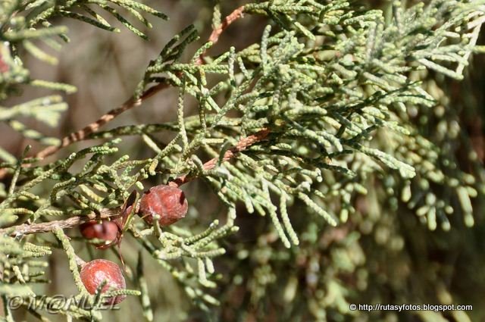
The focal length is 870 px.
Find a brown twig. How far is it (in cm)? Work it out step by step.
Pixel: (227, 154)
Edge pixels: (170, 185), (269, 130)
Size in pixels = √((269 - 170)² + (185 - 130)²) = 113 px
Physical size ≈ 2.3 cm
Distance from the camera = focal length · physical size / size in pixels = 870 · 2.3 / 113 = 17.7 cm
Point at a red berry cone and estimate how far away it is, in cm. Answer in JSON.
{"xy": [163, 204], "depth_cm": 17.2}
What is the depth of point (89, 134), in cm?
21.0
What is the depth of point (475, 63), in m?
0.27
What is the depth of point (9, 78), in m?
0.15
